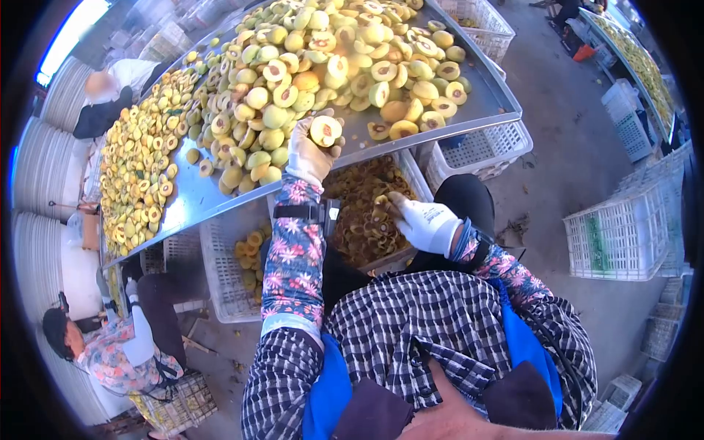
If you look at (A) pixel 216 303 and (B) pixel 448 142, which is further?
(B) pixel 448 142

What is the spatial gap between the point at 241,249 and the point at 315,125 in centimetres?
66.3

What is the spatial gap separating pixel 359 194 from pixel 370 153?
11.13 inches

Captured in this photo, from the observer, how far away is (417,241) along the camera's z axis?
0.37 meters

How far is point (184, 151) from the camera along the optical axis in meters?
0.64

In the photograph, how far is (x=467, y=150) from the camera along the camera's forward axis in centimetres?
81.2

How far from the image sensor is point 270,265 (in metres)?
0.33

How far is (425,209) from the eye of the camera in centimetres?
36.8

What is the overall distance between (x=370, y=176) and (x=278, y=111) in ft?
1.33

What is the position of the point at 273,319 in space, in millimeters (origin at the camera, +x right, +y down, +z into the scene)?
(-116, 152, 277)

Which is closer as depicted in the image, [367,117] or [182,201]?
[367,117]

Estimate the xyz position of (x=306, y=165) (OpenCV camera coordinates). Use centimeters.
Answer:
(-8.0, -7.4, 35.6)

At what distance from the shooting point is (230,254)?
2.668 feet

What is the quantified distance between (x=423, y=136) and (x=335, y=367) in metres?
0.43

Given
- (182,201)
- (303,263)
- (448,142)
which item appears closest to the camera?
(303,263)

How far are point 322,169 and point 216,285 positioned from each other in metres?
0.63

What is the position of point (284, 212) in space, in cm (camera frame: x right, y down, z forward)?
(-11.5, 0.2, 35.1)

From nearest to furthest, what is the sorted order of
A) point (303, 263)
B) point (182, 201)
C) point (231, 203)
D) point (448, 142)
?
point (303, 263)
point (231, 203)
point (182, 201)
point (448, 142)

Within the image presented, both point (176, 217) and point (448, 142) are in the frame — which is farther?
point (448, 142)

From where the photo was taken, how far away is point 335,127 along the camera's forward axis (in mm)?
386

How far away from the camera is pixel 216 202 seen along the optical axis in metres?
0.56

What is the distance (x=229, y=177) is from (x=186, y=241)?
0.70 meters

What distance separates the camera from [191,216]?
59.5 cm
